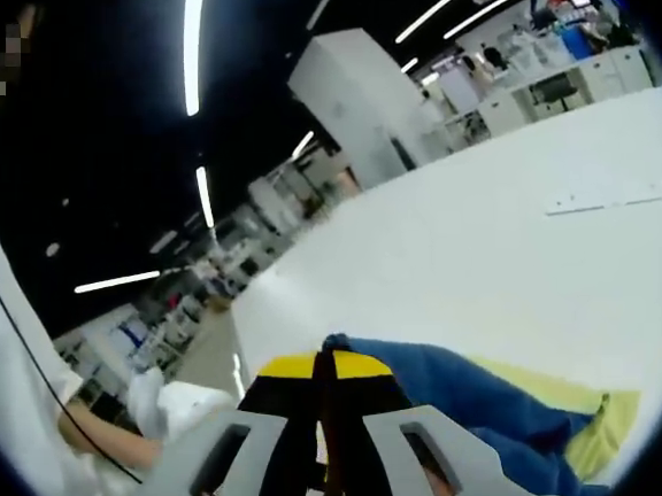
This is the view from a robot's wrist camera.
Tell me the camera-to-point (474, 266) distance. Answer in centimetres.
37.5
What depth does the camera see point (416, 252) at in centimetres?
56.3
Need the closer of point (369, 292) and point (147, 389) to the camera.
point (147, 389)
